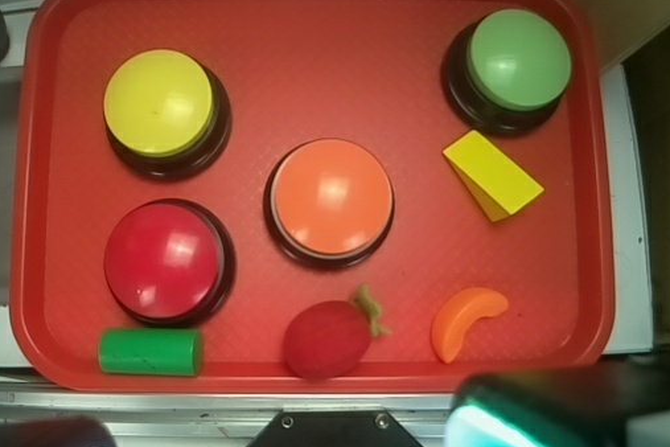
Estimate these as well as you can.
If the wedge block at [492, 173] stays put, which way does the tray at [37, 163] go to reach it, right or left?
right
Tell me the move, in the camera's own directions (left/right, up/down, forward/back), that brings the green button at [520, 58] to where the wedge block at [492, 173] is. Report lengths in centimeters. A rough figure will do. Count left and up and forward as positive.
[1, -7, 1]
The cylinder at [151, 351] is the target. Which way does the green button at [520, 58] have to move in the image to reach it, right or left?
left
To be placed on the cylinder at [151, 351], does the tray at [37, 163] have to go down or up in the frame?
down
